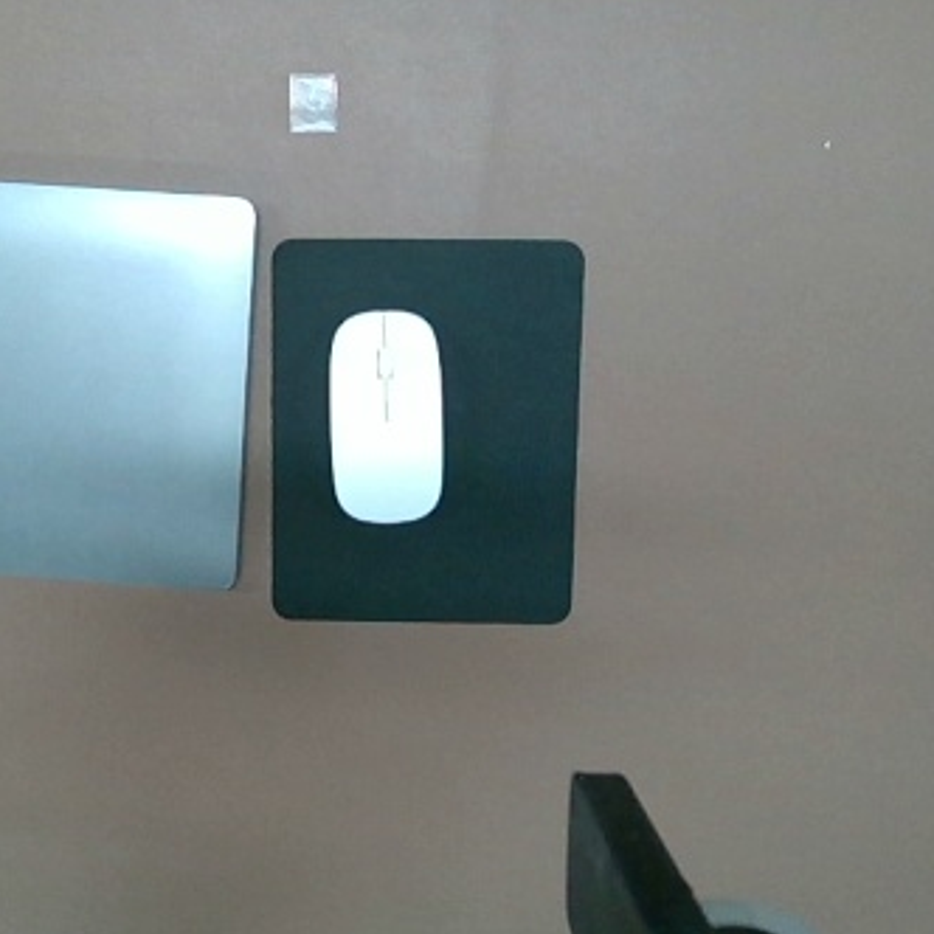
Q1. Give me the in-plane correction for aiming the gripper at the small pale scrap at <310, 105>.
A1. right: 1 cm and up: 17 cm

Q2. What's the along-axis gap between the gripper tips and the small pale scrap at <310, 105>?
A2. 42 cm

